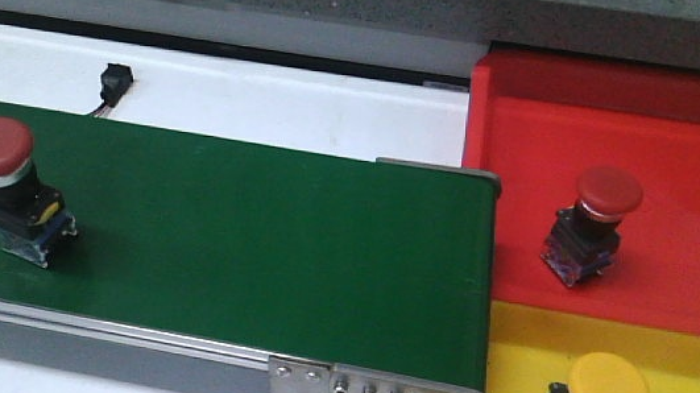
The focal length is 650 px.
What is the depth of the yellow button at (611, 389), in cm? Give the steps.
Real size ~ 3.7 cm
Opposite edges: (568, 389), (647, 389)
Apparent size = 647 - 568 = 79 px
Depth = focal length * real size / apparent size = 650 * 3.7 / 79 = 30.4 cm
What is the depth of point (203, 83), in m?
0.561
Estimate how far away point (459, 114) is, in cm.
53.9
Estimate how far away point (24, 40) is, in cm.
59.6
